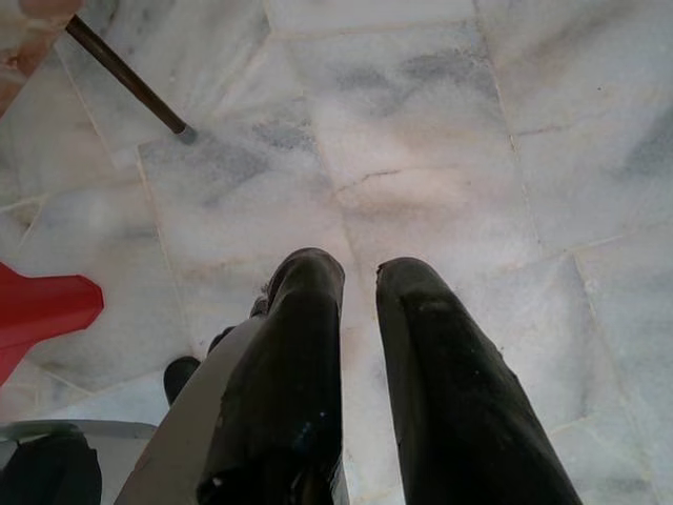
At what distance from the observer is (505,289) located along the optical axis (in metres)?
0.64

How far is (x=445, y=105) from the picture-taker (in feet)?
2.10

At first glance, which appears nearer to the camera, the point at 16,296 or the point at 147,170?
the point at 16,296

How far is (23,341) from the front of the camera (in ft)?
1.71

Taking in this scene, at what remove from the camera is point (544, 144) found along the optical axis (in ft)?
2.09

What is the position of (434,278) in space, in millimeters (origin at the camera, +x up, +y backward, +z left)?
(-6, -82, -20)

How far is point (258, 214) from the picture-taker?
634 mm

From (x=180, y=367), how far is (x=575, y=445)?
610 mm

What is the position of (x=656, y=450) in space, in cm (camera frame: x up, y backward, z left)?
(-31.5, -64.0, -49.6)

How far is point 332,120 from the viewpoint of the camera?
64.1cm

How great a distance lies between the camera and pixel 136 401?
2.071 feet

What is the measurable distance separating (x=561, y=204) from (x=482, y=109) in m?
0.19

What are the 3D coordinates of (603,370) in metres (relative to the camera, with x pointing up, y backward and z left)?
(-0.193, -0.639, -0.414)

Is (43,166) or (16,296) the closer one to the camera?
(16,296)

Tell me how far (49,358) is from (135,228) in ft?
0.77

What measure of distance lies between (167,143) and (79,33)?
198 mm

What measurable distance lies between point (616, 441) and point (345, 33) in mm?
750

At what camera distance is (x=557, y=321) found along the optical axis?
25.19 inches

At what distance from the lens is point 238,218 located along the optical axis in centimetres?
63.4

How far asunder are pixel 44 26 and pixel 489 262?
61.0cm
